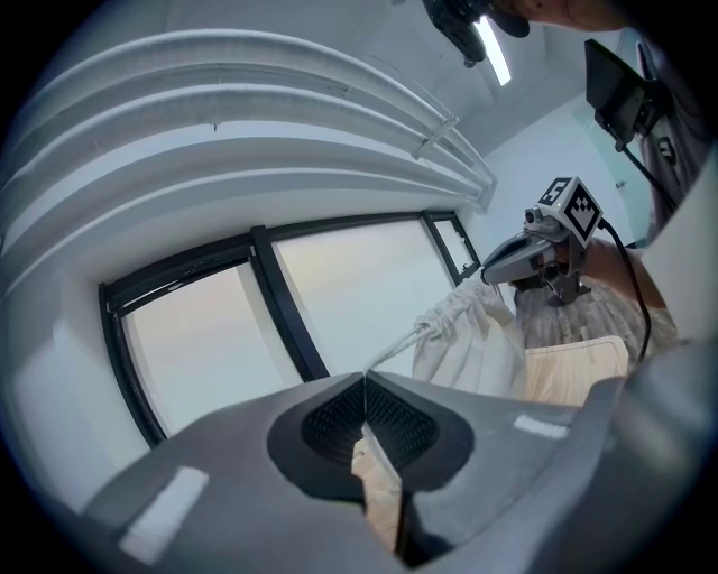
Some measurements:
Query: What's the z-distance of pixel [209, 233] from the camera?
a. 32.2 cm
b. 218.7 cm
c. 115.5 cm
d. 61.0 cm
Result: d.
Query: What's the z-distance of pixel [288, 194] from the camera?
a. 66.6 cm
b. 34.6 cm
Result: a.
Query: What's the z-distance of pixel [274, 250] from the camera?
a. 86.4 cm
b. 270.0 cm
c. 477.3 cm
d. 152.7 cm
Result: a.
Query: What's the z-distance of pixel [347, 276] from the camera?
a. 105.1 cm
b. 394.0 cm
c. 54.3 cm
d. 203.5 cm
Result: a.
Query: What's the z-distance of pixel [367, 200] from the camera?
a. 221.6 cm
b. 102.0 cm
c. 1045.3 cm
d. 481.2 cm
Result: b.
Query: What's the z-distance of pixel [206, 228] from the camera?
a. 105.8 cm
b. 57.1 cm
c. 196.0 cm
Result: b.
